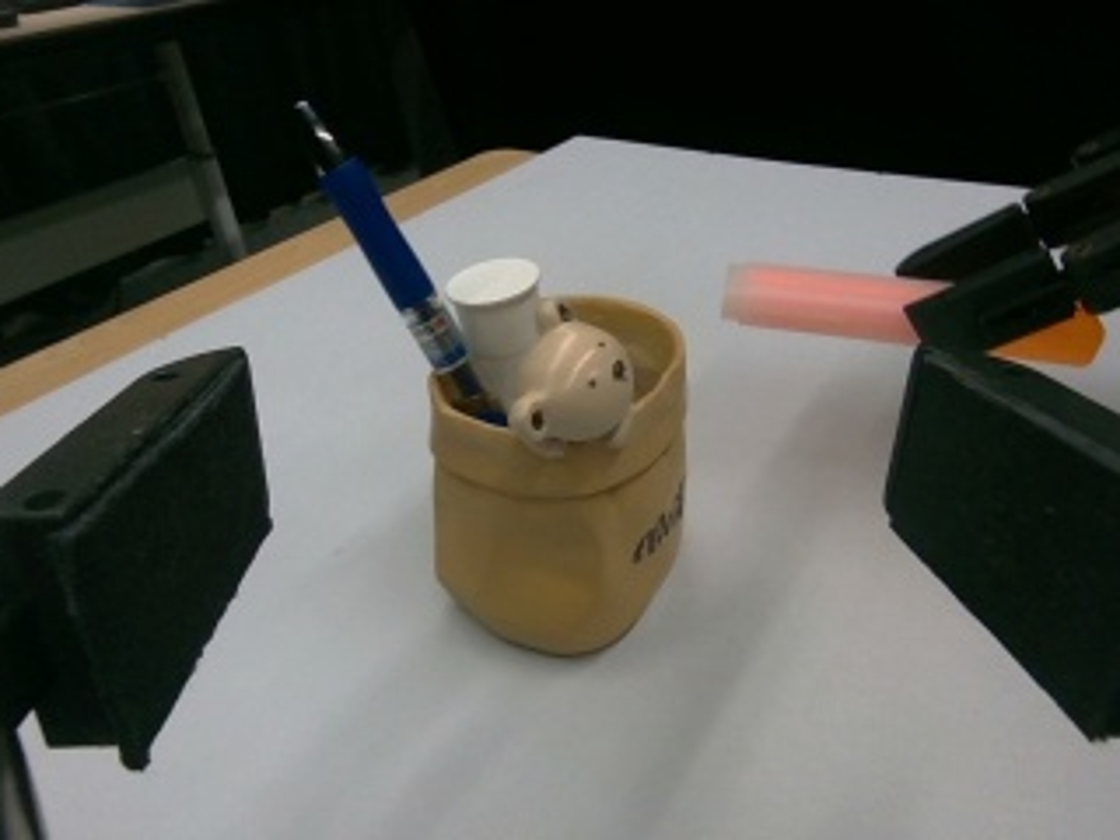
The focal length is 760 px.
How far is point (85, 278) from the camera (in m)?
1.998
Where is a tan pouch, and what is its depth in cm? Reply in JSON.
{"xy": [554, 526], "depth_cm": 19.7}
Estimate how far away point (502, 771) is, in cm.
19.6
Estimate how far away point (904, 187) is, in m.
0.492
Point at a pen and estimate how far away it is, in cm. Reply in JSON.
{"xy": [348, 183], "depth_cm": 18.2}
